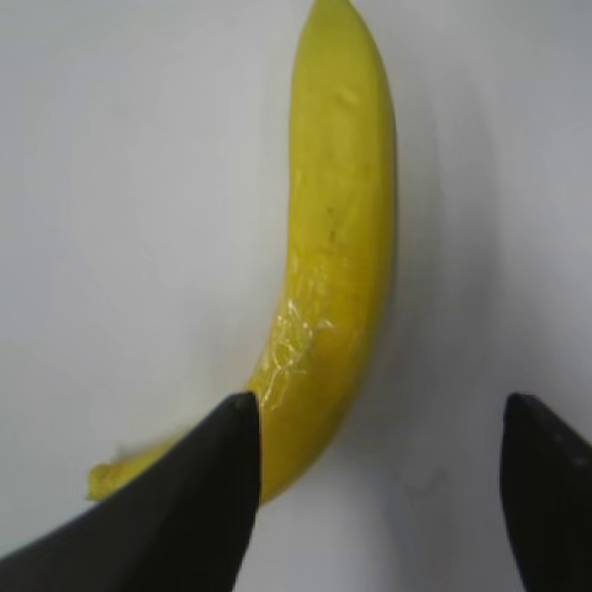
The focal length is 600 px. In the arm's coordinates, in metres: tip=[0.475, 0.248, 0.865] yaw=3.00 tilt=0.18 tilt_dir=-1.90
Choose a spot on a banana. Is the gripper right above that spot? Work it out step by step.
Banana: pixel (315, 358)
Where the gripper would land: (368, 338)
Gap right in the image ≈ -0.016 m
Gap up in the image ≈ -0.006 m
Image right, in the arm's axes = (cos(yaw), sin(yaw)) = (cos(3.00), sin(3.00)) = (-0.990, 0.141)
Image up, in the arm's axes = (-sin(yaw), cos(yaw)) = (-0.141, -0.990)
Move = gap right × image right + gap up × image up = -0.016 × (-0.990, 0.141) + (-0.006) × (-0.141, -0.990) = (0.017, 0.004) m
New position = tip + move = (0.475, 0.248) + (0.017, 0.004) = (0.492, 0.252) m
Length of the move = √(0.017² + 0.004²) = 0.017 m
Lined up (within 0.02 m)? 0.017 < 0.02, so yes
